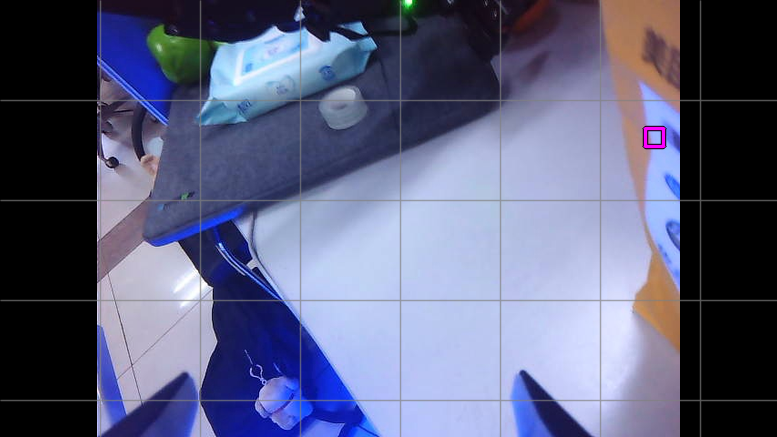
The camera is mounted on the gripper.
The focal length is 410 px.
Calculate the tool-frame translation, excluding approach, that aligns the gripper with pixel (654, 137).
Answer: Jog 0.075 meters to the right and 0.044 meters up.
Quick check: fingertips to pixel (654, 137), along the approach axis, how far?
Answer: Pixel (654, 137): 0.041 meters.
